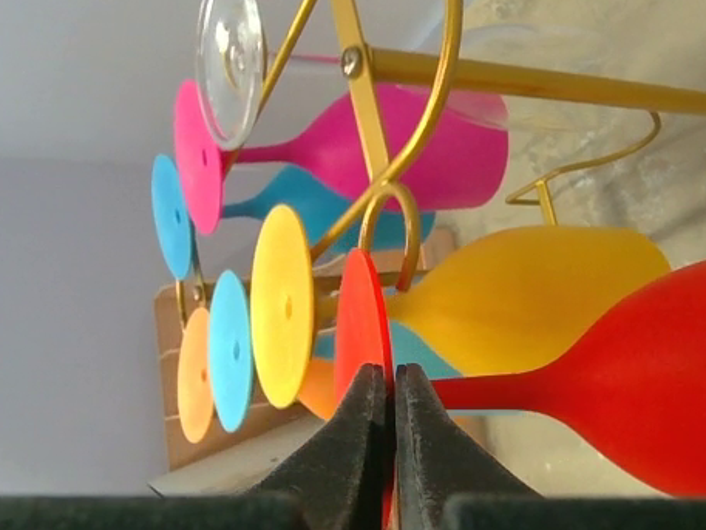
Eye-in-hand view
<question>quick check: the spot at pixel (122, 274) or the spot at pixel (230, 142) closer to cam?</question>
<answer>the spot at pixel (230, 142)</answer>
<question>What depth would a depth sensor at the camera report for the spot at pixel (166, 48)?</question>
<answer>around 30.0 inches</answer>
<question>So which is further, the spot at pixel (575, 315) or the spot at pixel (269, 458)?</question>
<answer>the spot at pixel (269, 458)</answer>
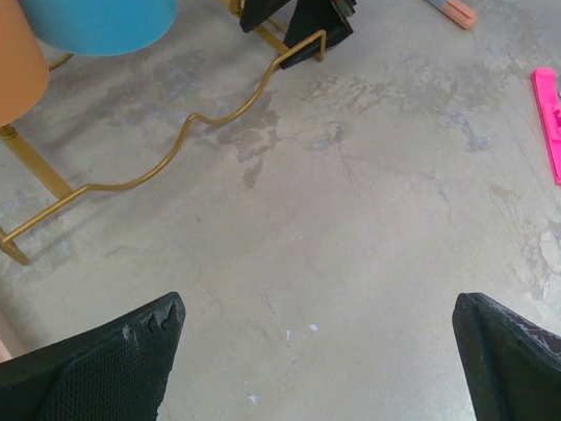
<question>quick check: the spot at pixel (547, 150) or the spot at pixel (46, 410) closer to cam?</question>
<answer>the spot at pixel (46, 410)</answer>
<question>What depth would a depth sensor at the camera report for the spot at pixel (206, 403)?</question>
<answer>around 13.2 inches</answer>
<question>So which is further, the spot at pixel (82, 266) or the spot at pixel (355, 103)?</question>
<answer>the spot at pixel (355, 103)</answer>
